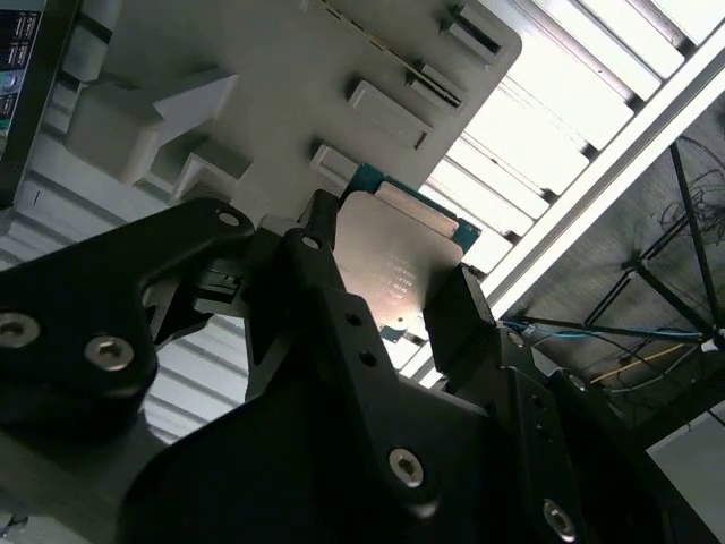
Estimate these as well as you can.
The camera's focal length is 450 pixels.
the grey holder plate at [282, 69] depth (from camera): 28.3cm
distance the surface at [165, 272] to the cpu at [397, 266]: 7.7cm
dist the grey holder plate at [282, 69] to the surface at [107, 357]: 26.2cm
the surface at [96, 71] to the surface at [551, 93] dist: 29.9cm
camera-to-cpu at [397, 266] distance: 14.4cm
